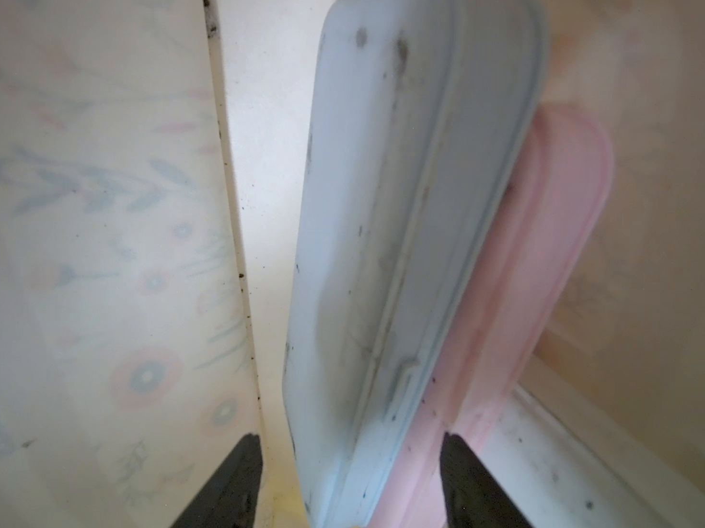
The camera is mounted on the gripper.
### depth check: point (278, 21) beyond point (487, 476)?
yep

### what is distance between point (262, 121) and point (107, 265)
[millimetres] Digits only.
88

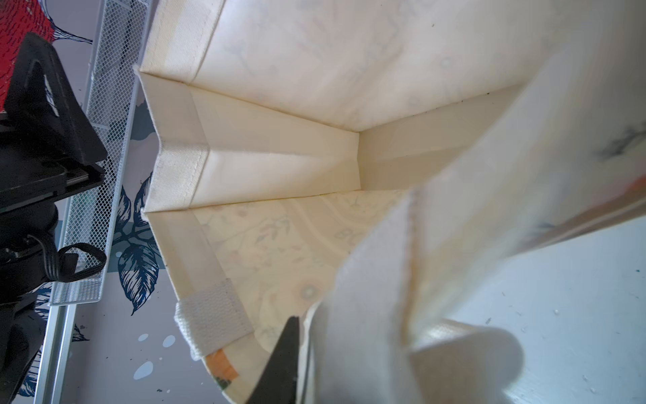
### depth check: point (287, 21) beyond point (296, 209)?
nope

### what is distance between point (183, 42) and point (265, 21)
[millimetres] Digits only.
62

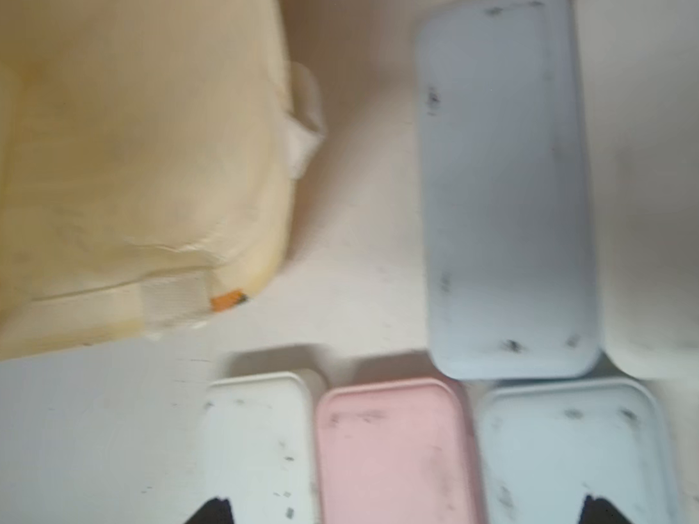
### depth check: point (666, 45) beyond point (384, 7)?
nope

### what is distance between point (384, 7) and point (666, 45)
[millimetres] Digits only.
182

